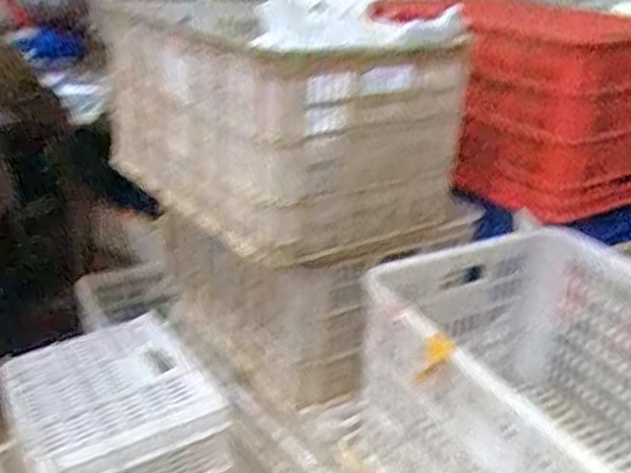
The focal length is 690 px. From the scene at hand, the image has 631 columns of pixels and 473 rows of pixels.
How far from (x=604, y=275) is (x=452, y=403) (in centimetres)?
40.7

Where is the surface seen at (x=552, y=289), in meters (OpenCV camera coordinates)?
(0.410, 0.092, 1.187)

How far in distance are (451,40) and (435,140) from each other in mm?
161

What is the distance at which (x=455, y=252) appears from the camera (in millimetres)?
1120

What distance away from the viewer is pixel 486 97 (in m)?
1.224

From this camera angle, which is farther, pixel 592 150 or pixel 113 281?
pixel 113 281

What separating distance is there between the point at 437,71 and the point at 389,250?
0.306 metres

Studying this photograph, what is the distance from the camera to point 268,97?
0.938 metres

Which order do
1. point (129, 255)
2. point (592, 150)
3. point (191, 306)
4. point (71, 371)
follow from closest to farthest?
point (592, 150) < point (71, 371) < point (191, 306) < point (129, 255)

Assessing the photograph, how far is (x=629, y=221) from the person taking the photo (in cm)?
135.5

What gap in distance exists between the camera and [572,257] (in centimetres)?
115.4

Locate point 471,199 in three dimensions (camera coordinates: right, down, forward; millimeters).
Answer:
(294, -70, 1298)

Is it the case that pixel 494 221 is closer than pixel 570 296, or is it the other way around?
pixel 570 296

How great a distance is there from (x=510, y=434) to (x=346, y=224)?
1.378 feet

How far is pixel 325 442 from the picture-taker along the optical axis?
1.218 m

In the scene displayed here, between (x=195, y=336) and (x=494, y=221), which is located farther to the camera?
(x=195, y=336)

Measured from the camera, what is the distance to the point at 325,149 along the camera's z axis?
102.7 cm

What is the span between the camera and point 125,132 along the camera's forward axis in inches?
51.27

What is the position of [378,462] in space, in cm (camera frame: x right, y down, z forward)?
(9.8, 35.2, 107.7)

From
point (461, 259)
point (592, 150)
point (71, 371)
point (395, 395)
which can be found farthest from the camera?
point (71, 371)

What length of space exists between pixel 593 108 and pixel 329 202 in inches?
20.98

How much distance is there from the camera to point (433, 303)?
1131 millimetres

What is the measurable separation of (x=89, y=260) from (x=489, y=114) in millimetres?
1403
